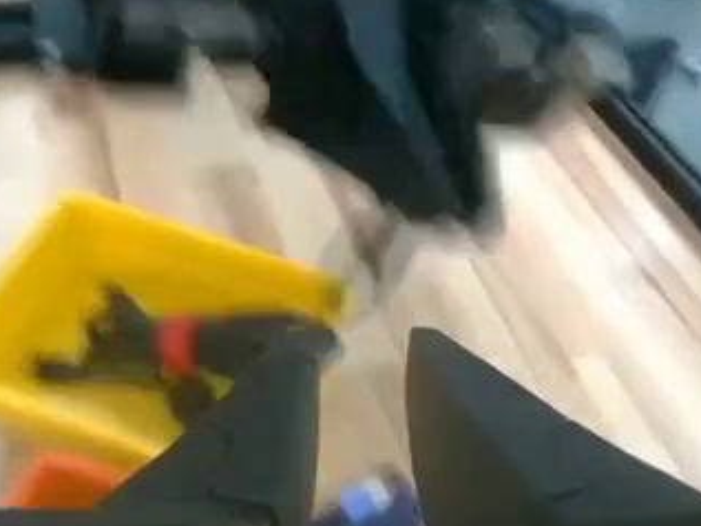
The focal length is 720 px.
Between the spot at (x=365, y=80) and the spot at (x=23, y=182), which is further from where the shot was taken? The spot at (x=23, y=182).
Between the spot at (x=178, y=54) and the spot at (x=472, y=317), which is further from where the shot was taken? The spot at (x=472, y=317).
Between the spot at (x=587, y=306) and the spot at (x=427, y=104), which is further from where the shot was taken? The spot at (x=587, y=306).
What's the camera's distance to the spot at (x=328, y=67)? Approx. 211 mm.
